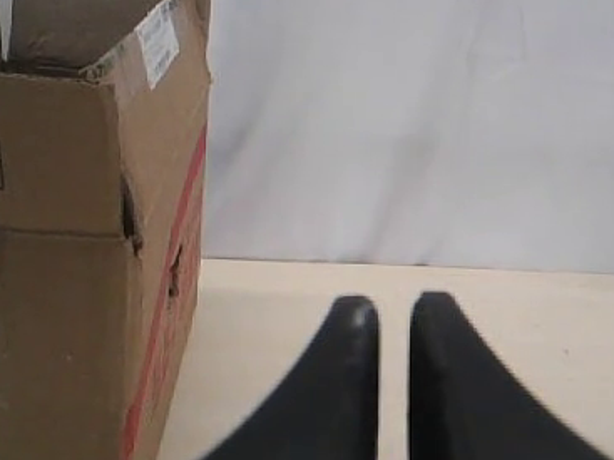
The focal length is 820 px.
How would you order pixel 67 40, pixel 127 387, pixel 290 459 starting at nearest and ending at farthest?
pixel 290 459 → pixel 127 387 → pixel 67 40

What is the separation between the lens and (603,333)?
0.640 metres

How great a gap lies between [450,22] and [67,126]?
433 millimetres

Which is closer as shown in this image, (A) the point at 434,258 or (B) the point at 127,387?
(B) the point at 127,387

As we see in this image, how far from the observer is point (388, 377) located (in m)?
0.569

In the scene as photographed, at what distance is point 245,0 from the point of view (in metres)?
0.639

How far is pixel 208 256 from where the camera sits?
72.5 centimetres

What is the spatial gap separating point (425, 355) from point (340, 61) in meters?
0.583

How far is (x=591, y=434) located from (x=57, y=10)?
43.8cm

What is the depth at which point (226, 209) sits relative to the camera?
707 mm

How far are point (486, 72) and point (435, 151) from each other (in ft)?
0.258

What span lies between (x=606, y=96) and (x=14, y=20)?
0.466 meters

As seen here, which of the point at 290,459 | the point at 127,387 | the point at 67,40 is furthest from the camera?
the point at 67,40

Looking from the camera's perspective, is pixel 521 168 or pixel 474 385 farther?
pixel 521 168

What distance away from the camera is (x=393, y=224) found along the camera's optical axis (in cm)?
72.0

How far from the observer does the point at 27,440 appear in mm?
360

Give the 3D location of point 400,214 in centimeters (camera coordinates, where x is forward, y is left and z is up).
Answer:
(71.7, -8.2, 1.3)

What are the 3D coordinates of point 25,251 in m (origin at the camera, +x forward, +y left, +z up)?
(0.323, 0.105, -0.008)

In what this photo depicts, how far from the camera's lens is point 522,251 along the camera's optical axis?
0.736 meters

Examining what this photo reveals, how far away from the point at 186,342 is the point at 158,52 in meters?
0.248

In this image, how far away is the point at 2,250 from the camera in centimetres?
32.3

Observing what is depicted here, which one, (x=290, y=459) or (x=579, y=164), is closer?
(x=290, y=459)

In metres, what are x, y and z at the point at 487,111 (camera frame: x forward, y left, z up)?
(0.685, -0.153, 0.100)
